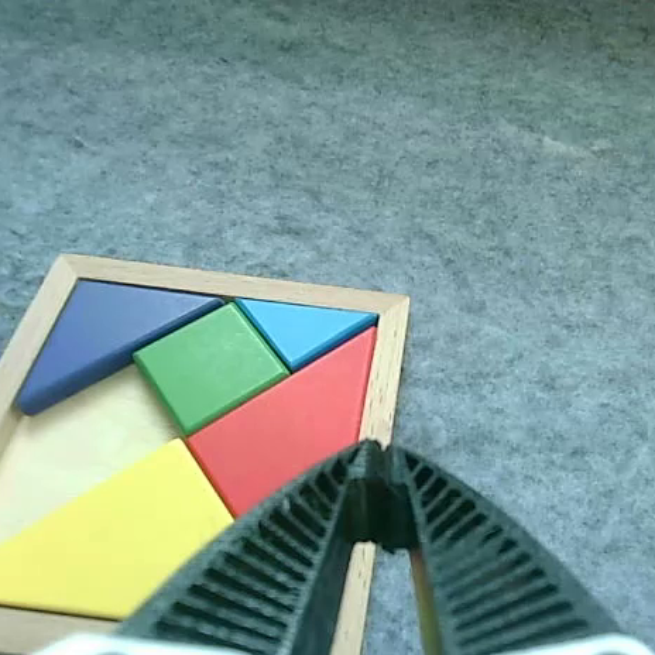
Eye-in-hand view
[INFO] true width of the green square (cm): 3.4
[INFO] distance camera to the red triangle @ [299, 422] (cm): 18.6
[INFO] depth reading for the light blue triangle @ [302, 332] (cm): 20.4
